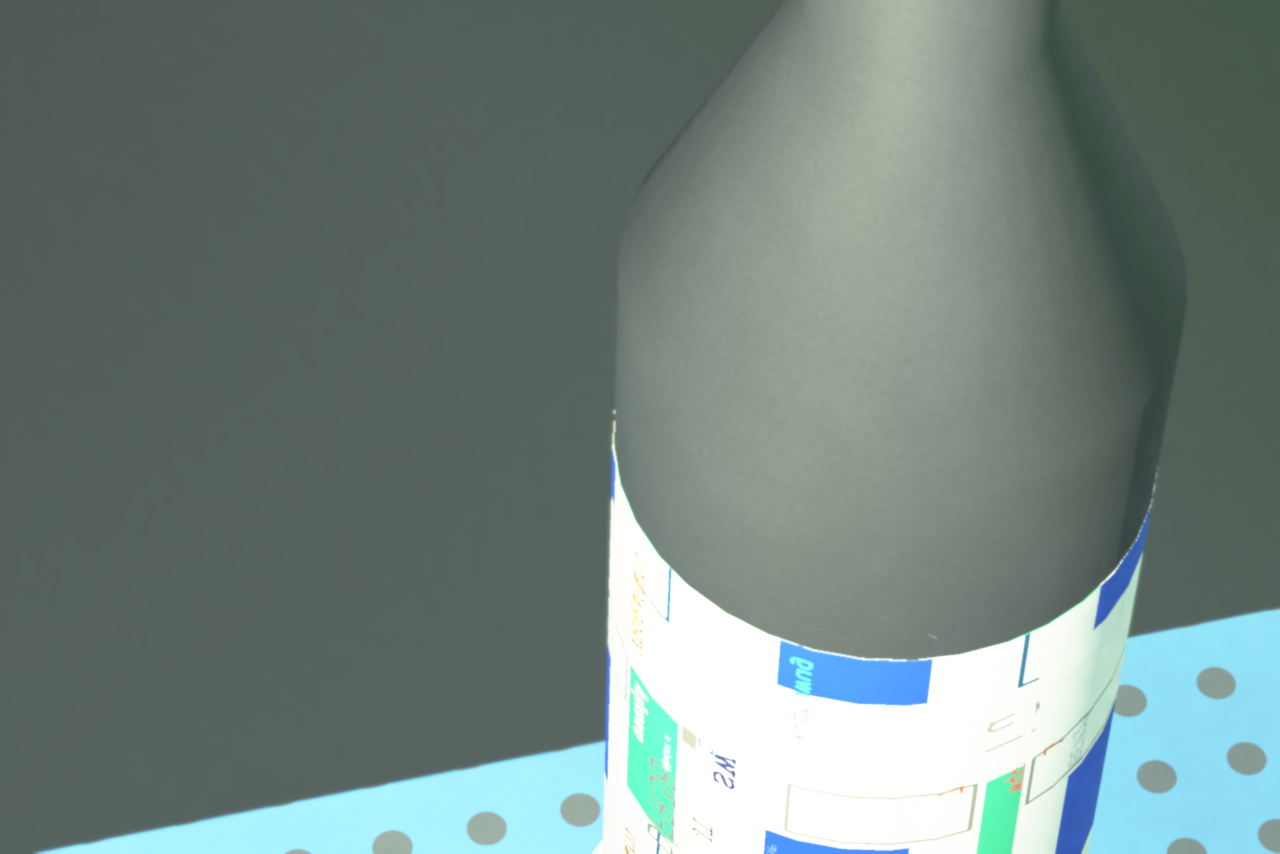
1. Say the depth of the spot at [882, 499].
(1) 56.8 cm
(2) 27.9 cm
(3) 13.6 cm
(1)
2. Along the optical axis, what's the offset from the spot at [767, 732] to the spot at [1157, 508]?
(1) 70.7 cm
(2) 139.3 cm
(2)
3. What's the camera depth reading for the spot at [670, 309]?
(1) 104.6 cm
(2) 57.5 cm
(2)
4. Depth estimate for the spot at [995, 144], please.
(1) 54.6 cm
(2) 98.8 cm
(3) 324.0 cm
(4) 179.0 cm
(1)
